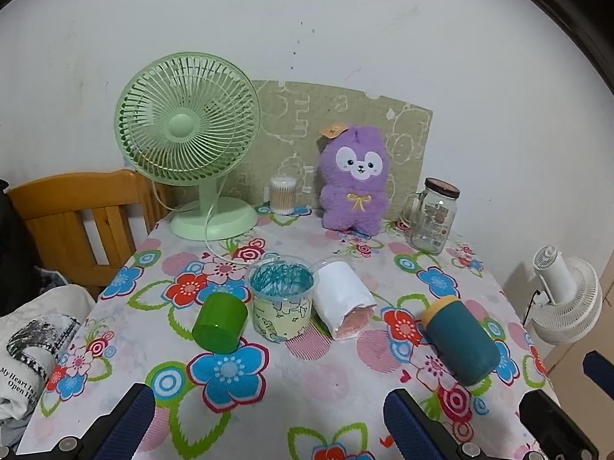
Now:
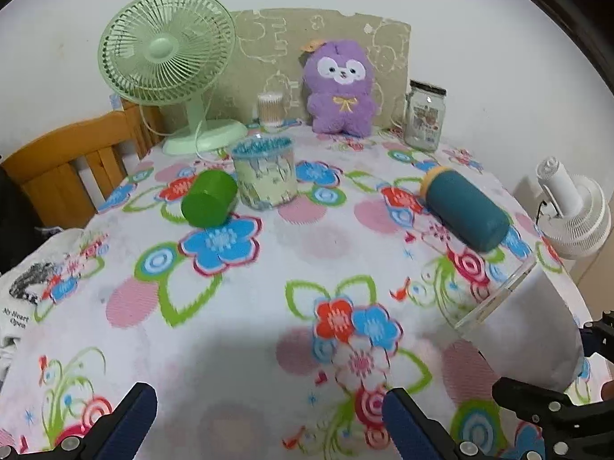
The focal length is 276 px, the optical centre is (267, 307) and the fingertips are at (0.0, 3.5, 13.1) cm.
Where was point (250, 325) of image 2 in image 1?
out of view
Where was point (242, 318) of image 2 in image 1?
out of view
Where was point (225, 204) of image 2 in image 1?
[236, 334]
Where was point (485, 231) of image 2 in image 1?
[476, 371]
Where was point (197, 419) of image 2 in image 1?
out of view
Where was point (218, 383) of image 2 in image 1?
out of view
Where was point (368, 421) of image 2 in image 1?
out of view
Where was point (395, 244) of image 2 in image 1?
[391, 384]
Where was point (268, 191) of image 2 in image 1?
[286, 328]
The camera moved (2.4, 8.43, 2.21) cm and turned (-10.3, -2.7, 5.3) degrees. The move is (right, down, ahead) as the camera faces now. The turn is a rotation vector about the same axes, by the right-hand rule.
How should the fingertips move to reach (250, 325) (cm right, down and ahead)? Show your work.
Same point in image 1: out of view, so can't triangulate
Depth ≈ 20.6 cm
Right of the camera = (x - centre x) · depth / focal length = (250 - 267) · 20.6 / 276 = -1.3 cm
Down from the camera = (y - centre y) · depth / focal length = (325 - 307) · 20.6 / 276 = 1.3 cm
From the fingertips = (right, down, depth) - fingertips = (-1.3, 1.3, 20.6) - (0.0, 3.5, 13.1) = (-1.3, -2.2, 7.5) cm
Between the fingers? no
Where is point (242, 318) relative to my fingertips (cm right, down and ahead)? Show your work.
Same point in image 1: out of view, so can't triangulate
Depth ≈ 21.0 cm
Right of the camera = (x - centre x) · depth / focal length = (242 - 267) · 21.0 / 276 = -1.9 cm
Down from the camera = (y - centre y) · depth / focal length = (318 - 307) · 21.0 / 276 = 0.8 cm
From the fingertips = (right, down, depth) - fingertips = (-1.9, 0.8, 21.0) - (0.0, 3.5, 13.1) = (-1.9, -2.7, 7.9) cm
Between the fingers? no
